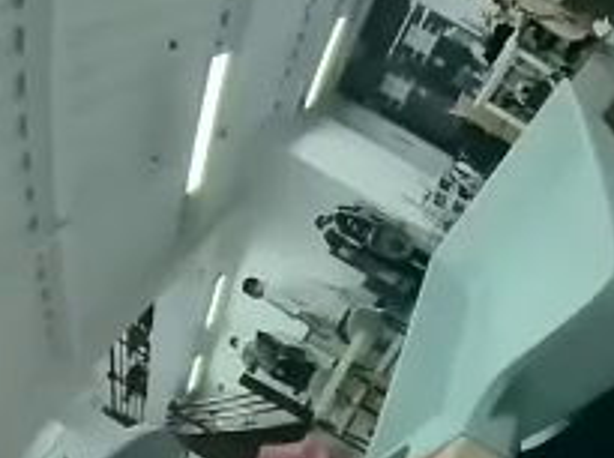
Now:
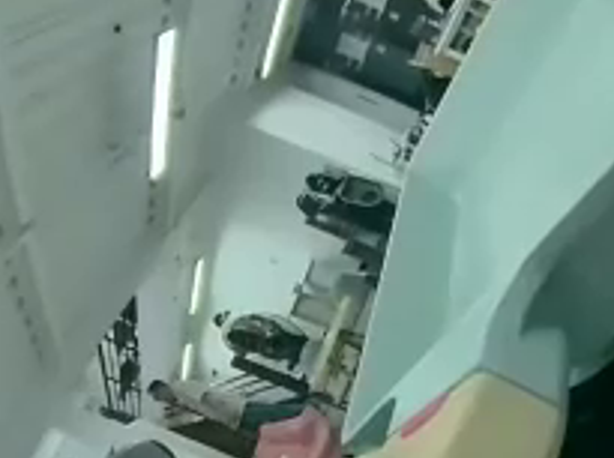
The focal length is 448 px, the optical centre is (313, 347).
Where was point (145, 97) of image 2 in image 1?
[191, 113]
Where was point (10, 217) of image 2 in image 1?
[47, 212]
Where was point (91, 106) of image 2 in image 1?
[138, 115]
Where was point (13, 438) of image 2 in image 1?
[16, 425]
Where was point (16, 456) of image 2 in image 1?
[16, 443]
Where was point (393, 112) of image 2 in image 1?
[427, 155]
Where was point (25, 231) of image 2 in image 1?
[59, 228]
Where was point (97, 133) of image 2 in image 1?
[140, 142]
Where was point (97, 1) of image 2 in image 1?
[157, 16]
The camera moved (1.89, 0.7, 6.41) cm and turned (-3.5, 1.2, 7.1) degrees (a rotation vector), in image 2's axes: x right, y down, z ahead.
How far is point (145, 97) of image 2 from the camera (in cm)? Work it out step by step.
Match in image 1: (191, 113)
Lens distortion: too large to triangulate
Depth ≈ 373.8 cm
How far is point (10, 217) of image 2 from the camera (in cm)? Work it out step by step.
Match in image 1: (47, 212)
Lens distortion: too large to triangulate
Depth ≈ 252.4 cm
